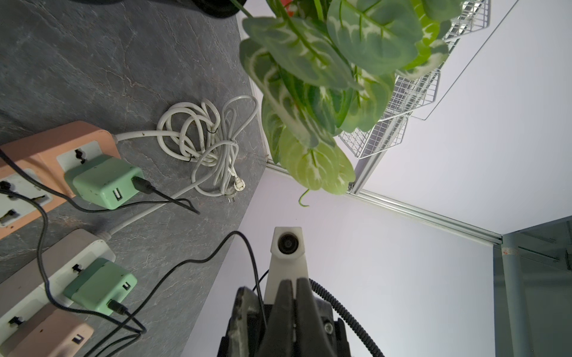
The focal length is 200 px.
Operator: From where this photo was taken, how far away is pixel (435,222)?
Robot: Roughly 786 mm.
Operator: From where this photo was taken, how far away is pixel (513,100)?
Robot: Roughly 393 mm.
Operator: From where this photo was taken, how far away is pixel (383,36)?
Robot: Roughly 114 mm.
Operator: From where this photo was taken, how far away is pixel (335,30)?
Robot: Roughly 111 mm.
